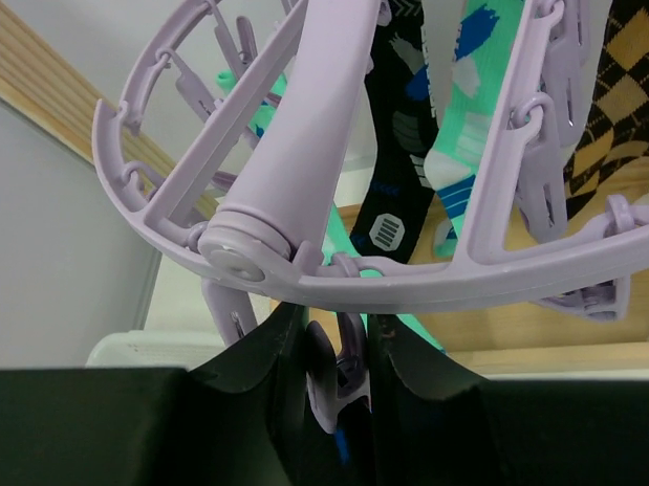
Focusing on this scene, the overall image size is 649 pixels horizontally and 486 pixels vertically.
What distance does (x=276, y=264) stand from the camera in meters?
0.110

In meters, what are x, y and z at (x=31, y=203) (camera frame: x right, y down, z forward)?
(-0.452, -0.061, 0.637)

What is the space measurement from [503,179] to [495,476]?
0.094 meters

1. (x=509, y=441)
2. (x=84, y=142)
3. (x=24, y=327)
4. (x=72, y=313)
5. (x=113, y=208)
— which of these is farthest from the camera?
(x=113, y=208)

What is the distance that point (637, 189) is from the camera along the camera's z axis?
493 mm

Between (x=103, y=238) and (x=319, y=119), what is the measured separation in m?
0.739

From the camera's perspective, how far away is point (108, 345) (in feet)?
1.912

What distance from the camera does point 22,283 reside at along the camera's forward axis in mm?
612

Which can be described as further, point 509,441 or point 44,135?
point 44,135

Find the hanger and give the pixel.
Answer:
[307,130]

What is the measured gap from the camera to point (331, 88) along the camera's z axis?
0.134 meters

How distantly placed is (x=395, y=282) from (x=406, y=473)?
0.046m

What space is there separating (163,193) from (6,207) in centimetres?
60.9

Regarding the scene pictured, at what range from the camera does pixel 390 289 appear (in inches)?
4.01

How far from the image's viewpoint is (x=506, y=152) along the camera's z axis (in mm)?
119

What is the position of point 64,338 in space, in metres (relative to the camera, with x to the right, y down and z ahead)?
(-0.416, 0.154, 0.658)

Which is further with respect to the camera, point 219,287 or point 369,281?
point 219,287

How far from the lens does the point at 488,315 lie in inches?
19.77

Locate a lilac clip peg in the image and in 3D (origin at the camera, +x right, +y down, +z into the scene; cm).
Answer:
(330, 397), at (0.2, 5.1, 13.5)
